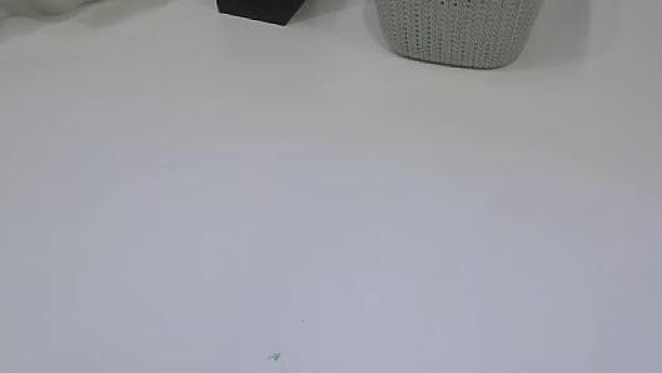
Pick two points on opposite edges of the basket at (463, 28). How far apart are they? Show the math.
True size ~ 12.8 cm
Edges: (383, 29), (529, 29)
Size in the image = 529 - 383 = 146 px
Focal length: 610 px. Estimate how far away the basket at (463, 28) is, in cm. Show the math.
Depth = focal length * true size / size in the image = 610 * 12.8 / 146 = 53.5 cm
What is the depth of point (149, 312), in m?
0.39
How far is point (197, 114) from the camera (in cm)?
50.6
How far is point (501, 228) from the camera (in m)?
0.43
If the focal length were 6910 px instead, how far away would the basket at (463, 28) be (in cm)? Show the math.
Depth = focal length * true size / size in the image = 6910 * 12.8 / 146 = 605.8 cm
